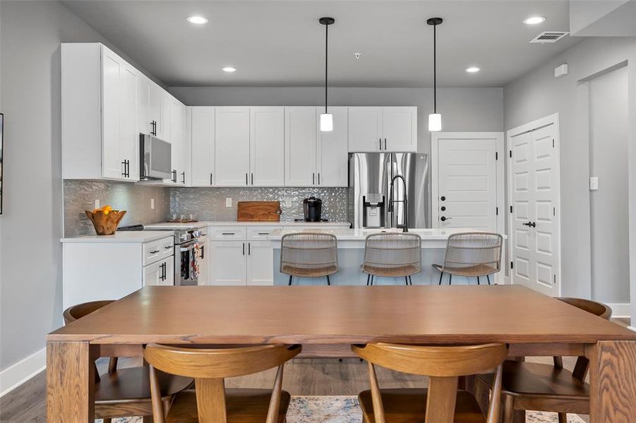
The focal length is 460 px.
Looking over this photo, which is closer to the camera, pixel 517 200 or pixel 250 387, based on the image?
pixel 250 387

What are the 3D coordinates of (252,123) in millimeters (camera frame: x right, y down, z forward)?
(-848, -1136, 5922)

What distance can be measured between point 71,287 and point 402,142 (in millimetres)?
4131

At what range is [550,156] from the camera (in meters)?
5.14

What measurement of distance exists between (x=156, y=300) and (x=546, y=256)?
4724mm

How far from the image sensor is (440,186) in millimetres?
6387

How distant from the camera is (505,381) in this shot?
1.73 metres

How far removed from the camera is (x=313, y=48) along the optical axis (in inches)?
184

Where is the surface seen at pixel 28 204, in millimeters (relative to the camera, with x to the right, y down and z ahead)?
(-1962, -50, 3107)

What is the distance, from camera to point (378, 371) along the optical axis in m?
3.11

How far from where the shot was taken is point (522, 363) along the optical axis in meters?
1.91

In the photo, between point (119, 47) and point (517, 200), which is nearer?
point (119, 47)

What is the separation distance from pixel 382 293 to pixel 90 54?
293 cm

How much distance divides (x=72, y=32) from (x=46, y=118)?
89 cm

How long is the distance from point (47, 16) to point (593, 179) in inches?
197

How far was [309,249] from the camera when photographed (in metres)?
3.46

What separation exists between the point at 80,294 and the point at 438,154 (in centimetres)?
474

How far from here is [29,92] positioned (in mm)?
3129

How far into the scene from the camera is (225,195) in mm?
6316

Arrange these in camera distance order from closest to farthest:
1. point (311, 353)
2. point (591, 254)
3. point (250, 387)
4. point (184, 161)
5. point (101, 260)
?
1. point (311, 353)
2. point (250, 387)
3. point (101, 260)
4. point (591, 254)
5. point (184, 161)

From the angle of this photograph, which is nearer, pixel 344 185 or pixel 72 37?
pixel 72 37

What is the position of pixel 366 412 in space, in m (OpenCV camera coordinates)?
(0.16, 0.68, 1.55)

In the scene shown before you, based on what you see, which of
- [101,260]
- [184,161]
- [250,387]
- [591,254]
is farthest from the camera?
[184,161]
